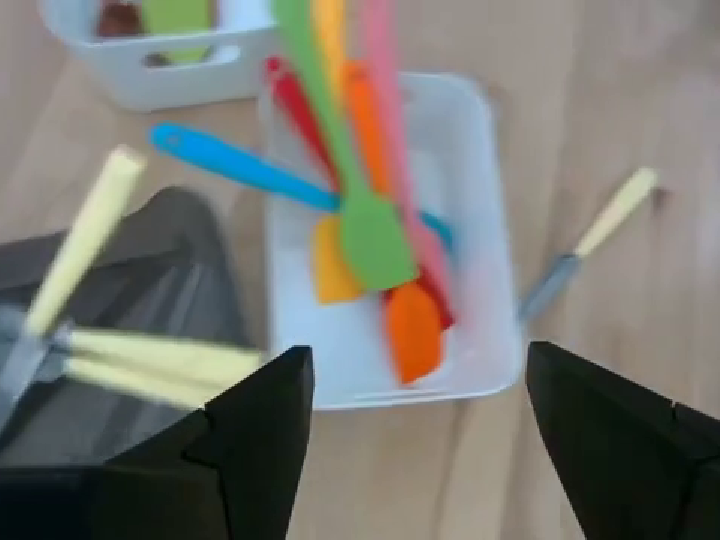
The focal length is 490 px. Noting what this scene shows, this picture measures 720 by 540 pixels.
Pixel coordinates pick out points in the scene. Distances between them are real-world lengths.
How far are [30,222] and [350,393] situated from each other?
0.24 metres

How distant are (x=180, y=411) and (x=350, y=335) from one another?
0.387 feet

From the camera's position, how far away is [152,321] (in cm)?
31.5

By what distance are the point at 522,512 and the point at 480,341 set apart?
4.99 inches

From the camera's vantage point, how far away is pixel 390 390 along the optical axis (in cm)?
32.9

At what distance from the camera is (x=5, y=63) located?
337 mm

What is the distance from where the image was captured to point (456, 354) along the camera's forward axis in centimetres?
34.0

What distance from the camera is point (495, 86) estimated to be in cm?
40.5

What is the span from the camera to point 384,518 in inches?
12.29

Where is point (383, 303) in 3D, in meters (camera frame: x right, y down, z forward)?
(0.017, 0.024, 0.341)

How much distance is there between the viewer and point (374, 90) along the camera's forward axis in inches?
11.27

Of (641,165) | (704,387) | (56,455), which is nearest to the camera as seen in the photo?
(56,455)

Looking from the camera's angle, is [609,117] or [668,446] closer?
[668,446]

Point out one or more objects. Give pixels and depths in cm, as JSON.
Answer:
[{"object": "green spatula", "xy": [371, 239], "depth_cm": 30.2}, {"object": "orange spatula", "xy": [404, 324], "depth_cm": 32.3}, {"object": "blue utensil", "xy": [240, 162], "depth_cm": 26.7}, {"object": "red utensil", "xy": [296, 110], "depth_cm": 28.1}, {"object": "grey-brown rectangular tray", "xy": [173, 270], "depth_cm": 32.5}]

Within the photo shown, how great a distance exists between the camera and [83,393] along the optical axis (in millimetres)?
299

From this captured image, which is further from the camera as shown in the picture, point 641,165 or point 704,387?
point 641,165

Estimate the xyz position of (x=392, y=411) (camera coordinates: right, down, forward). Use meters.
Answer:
(0.022, 0.096, 0.329)

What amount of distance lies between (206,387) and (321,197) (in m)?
0.13
